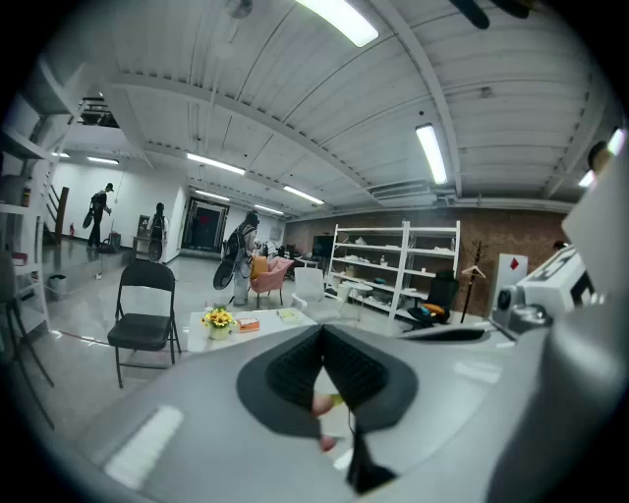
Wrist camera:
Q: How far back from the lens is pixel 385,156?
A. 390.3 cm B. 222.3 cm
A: B
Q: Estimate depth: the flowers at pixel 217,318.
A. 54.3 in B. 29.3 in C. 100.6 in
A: B
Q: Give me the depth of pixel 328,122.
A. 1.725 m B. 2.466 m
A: A
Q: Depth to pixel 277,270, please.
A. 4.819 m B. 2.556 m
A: B
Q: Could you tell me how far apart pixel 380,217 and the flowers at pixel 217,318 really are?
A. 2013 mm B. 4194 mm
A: B
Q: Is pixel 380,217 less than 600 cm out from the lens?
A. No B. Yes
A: B
